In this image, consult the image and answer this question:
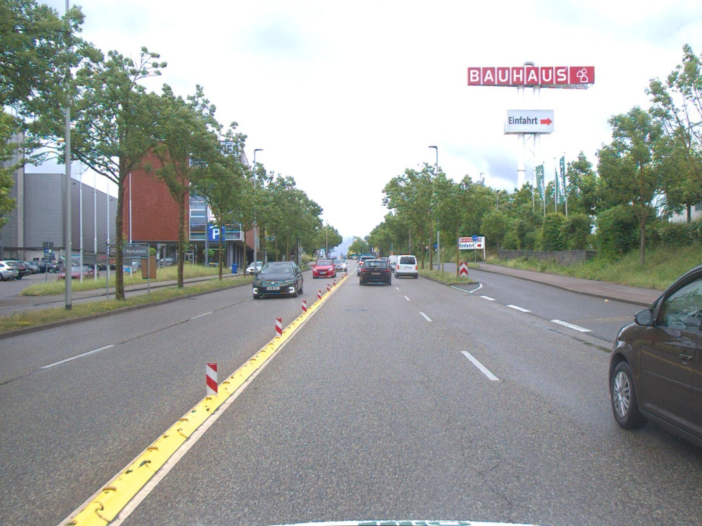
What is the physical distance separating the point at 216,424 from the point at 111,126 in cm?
2276

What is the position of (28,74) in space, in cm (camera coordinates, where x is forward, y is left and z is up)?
(1446, 646, 361)

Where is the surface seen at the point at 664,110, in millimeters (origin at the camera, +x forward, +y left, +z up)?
(24461, -11003, 5108)

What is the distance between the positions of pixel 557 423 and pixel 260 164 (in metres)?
59.0

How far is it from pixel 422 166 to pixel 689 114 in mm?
40664

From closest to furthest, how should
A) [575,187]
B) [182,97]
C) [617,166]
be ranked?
[182,97] → [617,166] → [575,187]

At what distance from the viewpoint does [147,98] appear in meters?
28.9

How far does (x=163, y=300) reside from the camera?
2964 centimetres

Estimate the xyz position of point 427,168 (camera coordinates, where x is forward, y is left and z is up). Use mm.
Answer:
(64671, -6981, 8258)

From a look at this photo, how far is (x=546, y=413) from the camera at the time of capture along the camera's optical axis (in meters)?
7.21

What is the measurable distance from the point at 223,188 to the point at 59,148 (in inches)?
748

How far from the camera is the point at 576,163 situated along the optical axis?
184 ft

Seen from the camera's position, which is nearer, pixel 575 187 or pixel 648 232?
pixel 648 232

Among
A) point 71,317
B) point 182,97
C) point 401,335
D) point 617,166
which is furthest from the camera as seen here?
point 617,166

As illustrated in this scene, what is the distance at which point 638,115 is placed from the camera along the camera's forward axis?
114 feet

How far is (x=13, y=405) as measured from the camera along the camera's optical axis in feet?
26.9

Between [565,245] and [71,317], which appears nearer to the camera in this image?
[71,317]

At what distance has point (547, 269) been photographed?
52.3 metres

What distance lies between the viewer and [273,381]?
29.9 feet

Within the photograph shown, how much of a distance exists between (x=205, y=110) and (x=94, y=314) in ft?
59.6

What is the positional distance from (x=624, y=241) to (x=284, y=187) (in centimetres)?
3255

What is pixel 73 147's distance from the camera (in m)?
26.4

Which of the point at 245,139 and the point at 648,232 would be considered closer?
the point at 648,232
